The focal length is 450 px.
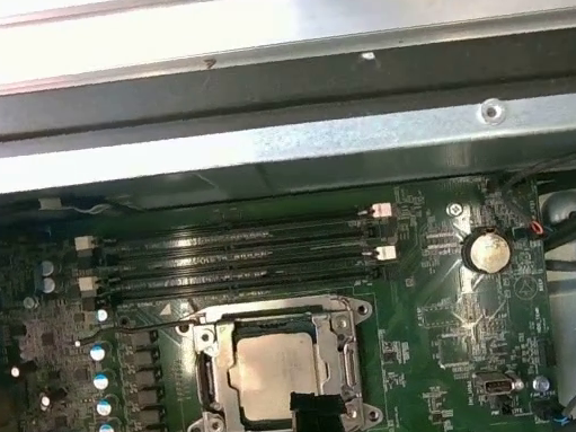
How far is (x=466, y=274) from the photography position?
231mm

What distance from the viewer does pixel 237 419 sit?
225 mm

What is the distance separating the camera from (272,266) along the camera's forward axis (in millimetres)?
234

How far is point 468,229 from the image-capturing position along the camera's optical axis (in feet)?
0.76

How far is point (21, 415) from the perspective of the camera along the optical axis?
0.775ft

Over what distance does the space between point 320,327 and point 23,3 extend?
0.26m

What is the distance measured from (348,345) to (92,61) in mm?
222

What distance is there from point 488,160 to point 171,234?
16.0cm

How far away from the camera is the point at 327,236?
233 mm

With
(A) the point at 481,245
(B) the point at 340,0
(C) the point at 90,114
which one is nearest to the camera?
(C) the point at 90,114

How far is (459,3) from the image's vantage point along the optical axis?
0.26 meters

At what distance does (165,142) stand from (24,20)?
24.8cm

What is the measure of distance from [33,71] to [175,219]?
0.13m

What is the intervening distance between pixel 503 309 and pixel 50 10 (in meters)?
0.31

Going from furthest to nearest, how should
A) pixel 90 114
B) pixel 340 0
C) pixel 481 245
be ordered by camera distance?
pixel 340 0
pixel 481 245
pixel 90 114

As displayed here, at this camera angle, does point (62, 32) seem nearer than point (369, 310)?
No

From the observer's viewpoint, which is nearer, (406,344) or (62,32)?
(406,344)

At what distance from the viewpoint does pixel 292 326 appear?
0.749 ft

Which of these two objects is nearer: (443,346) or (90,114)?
(90,114)

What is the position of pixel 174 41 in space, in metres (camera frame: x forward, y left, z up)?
(0.271, 0.068, 0.104)

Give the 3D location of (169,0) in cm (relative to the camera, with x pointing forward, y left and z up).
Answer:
(27.1, 7.0, 12.7)

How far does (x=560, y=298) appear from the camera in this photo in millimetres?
242

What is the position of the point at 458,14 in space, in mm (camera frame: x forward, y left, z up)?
(263, -99, 117)
